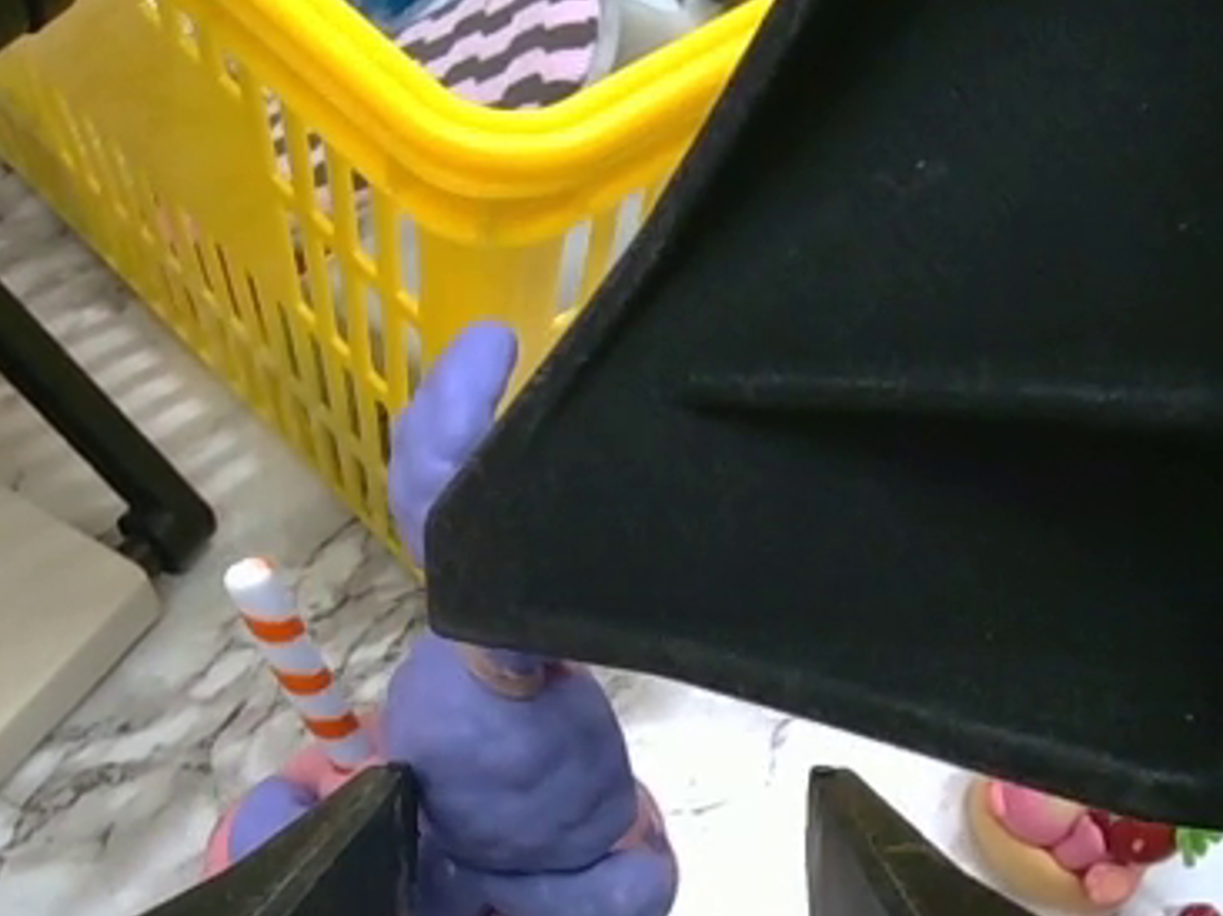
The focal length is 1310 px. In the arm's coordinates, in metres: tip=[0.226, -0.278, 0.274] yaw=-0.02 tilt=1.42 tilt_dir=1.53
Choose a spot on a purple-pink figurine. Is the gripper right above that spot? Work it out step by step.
Purple-pink figurine: at (546, 870)
Going straight down, the gripper lands at: (607, 803)
Offset right in the picture ≈ -0.005 m
Offset up in the picture ≈ -0.003 m
Picture right, in the arm's axes = (cos(yaw), sin(yaw)) = (cos(-0.02), sin(-0.02)) = (1.000, -0.020)
Picture up, in the arm's axes = (-sin(yaw), cos(yaw)) = (0.020, 1.000)
Move = offset right × picture right + offset up × picture up = -0.005 × (1.000, -0.020) + (-0.003) × (0.020, 1.000) = (-0.005, -0.003) m
Target = tip + move = (0.226, -0.278) + (-0.005, -0.003) = (0.221, -0.281) m
Length of the move = √((-0.005)² + (-0.003)²) = 0.006 m
Lined up (within 0.02 m)? 0.006 < 0.02, so yes
